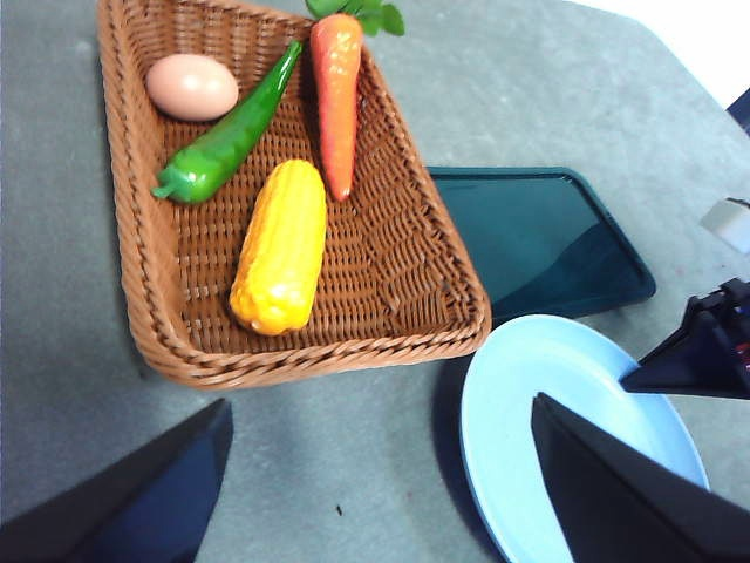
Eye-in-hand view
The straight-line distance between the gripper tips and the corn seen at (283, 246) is 7.4 in.
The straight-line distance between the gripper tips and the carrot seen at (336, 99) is 12.8 in.
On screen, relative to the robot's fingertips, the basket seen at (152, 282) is higher.
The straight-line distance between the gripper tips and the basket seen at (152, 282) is 6.5 in.
